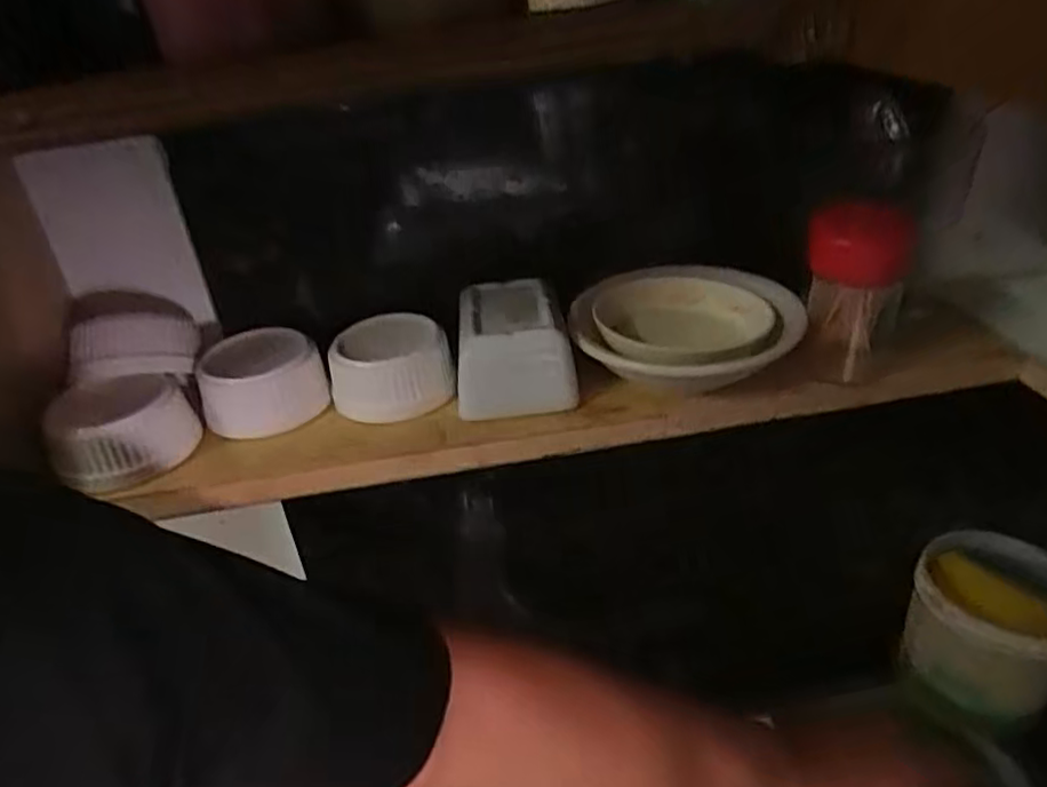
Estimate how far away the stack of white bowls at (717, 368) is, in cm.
39.6
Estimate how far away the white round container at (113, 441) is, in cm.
36.7
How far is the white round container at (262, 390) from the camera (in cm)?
40.3
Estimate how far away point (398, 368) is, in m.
0.39
